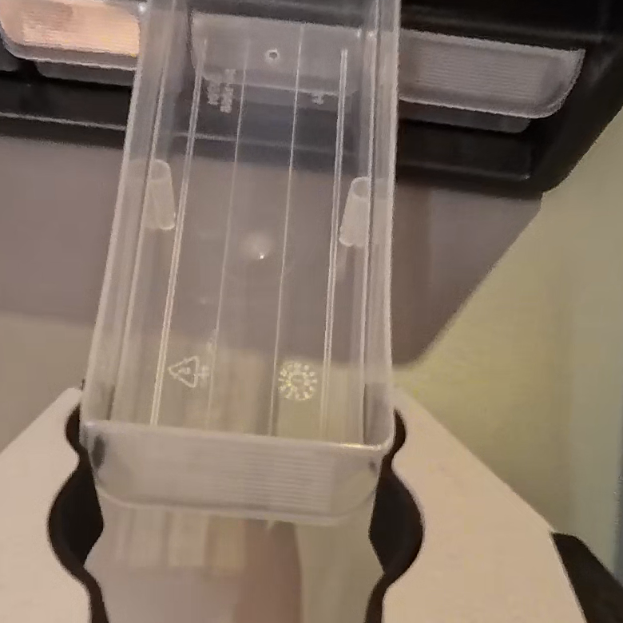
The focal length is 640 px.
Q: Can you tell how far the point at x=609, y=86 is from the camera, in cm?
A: 20.9 cm.
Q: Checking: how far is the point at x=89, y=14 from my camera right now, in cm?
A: 21.0 cm.
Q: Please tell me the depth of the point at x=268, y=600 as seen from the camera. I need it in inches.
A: 7.9 in.
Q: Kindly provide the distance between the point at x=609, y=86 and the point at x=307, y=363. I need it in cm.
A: 12.0 cm.
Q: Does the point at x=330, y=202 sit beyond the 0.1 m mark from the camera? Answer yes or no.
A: Yes.
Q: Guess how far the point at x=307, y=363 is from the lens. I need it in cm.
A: 16.1 cm.
